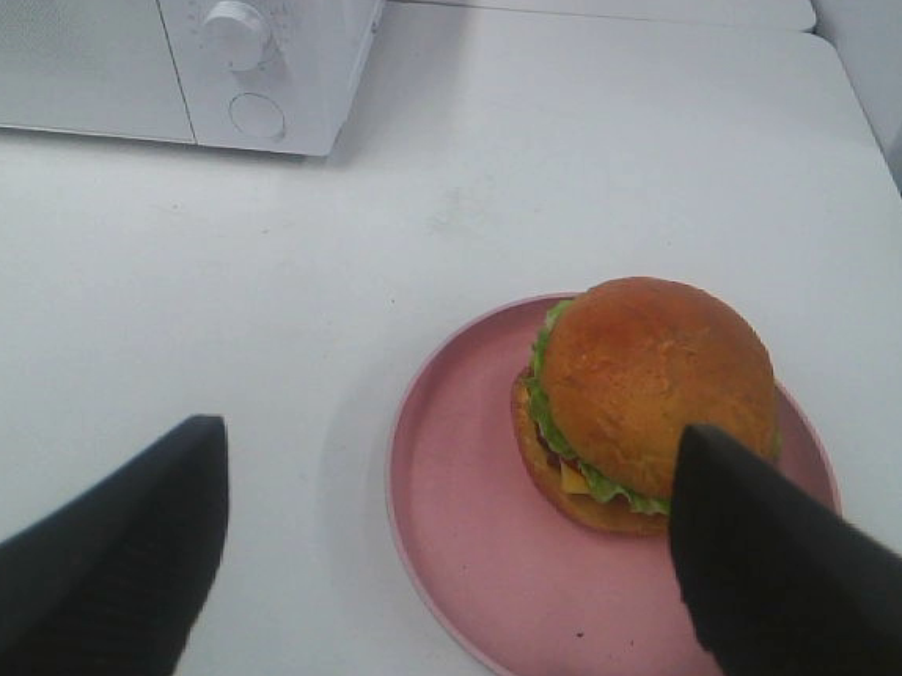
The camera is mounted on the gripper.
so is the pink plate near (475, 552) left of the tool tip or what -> no
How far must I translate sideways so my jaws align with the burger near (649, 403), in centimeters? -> right 8
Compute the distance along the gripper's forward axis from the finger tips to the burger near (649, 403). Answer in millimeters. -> 167
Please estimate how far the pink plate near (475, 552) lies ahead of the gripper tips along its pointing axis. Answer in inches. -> 8
